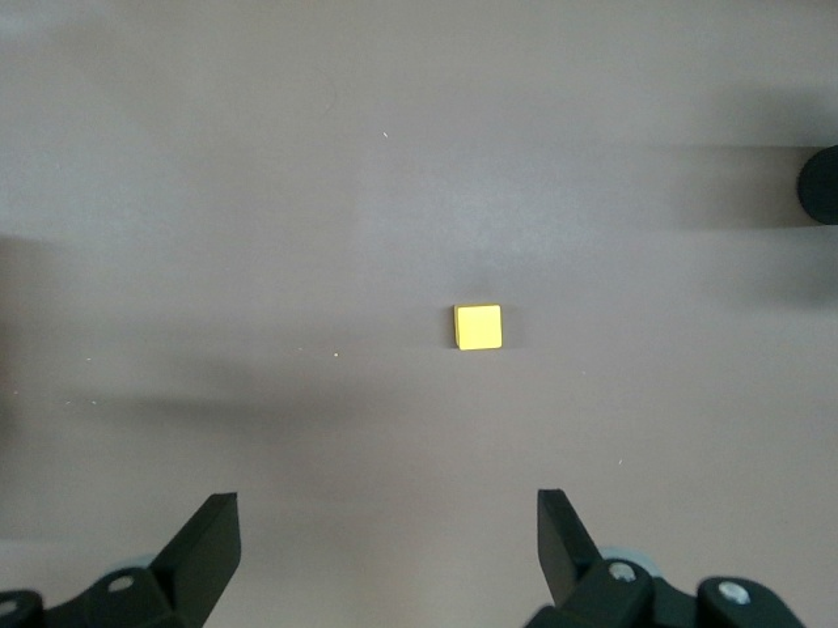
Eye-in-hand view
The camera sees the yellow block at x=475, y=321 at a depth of 58.5 cm.
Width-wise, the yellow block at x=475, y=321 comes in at 5.1 cm.
